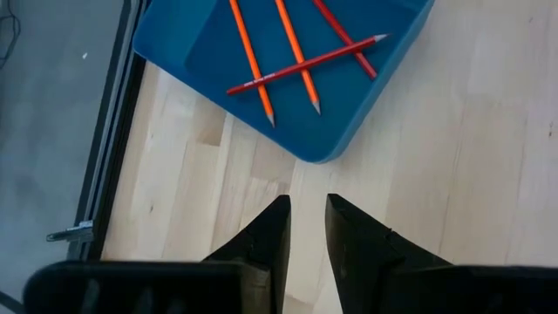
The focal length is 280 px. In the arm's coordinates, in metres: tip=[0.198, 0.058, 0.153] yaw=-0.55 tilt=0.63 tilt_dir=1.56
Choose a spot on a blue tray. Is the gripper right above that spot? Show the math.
Blue tray: at (187, 38)
Where the gripper would land: (355, 209)
Offset right in the picture: about -0.192 m
Offset up in the picture: about 0.208 m
Picture right, in the arm's axes = (cos(yaw), sin(yaw)) = (cos(-0.55), sin(-0.55)) = (0.853, -0.523)
Picture up, in the arm's axes = (-sin(yaw), cos(yaw)) = (0.523, 0.853)
Move = offset right * picture right + offset up * picture up = -0.192 * (0.853, -0.523) + 0.208 * (0.523, 0.853) = (-0.055, 0.278) m
Target = tip + move = (0.198, 0.058) + (-0.055, 0.278) = (0.143, 0.336) m
Length of the move = sqrt((-0.055)^2 + 0.278^2) = 0.283 m
Lined up (within 0.02 m)? 0.283 >= 0.02, so no
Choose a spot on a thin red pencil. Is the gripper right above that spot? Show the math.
Thin red pencil: at (361, 44)
Where the gripper would land: (355, 209)
Offset right in the picture: about 0.014 m
Offset up in the picture: about 0.154 m
Picture right, in the arm's axes = (cos(yaw), sin(yaw)) = (cos(-0.55), sin(-0.55)) = (0.853, -0.523)
Picture up, in the arm's axes = (-sin(yaw), cos(yaw)) = (0.523, 0.853)
Move = offset right * picture right + offset up * picture up = 0.014 * (0.853, -0.523) + 0.154 * (0.523, 0.853) = (0.092, 0.124) m
Target = tip + move = (0.198, 0.058) + (0.092, 0.124) = (0.290, 0.182) m
Length of the move = sqrt(0.092^2 + 0.124^2) = 0.154 m
Lined up (within 0.02 m)? 0.154 >= 0.02, so no
